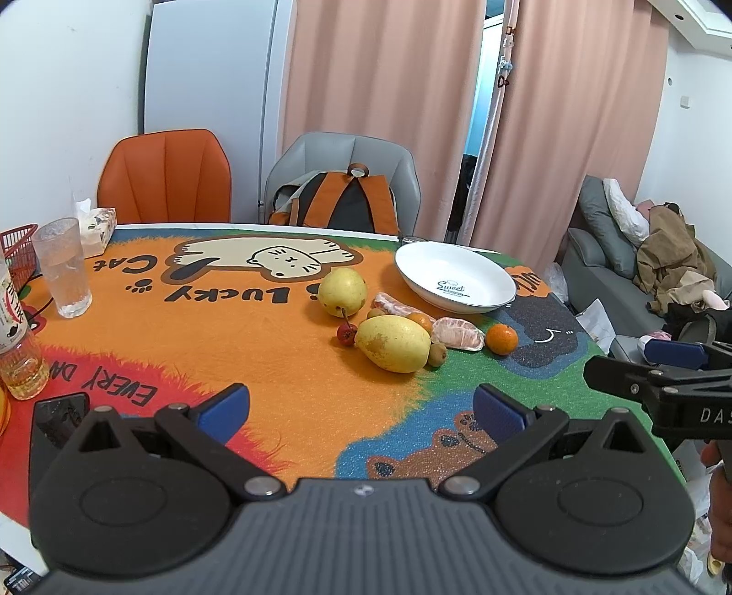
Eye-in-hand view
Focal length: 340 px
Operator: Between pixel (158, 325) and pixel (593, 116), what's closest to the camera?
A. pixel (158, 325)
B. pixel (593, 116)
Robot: A.
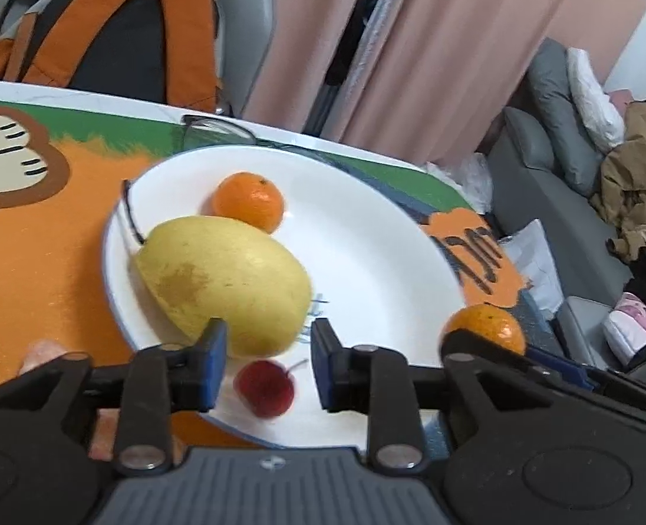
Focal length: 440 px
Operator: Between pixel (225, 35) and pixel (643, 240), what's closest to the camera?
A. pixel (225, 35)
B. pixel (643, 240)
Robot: A.
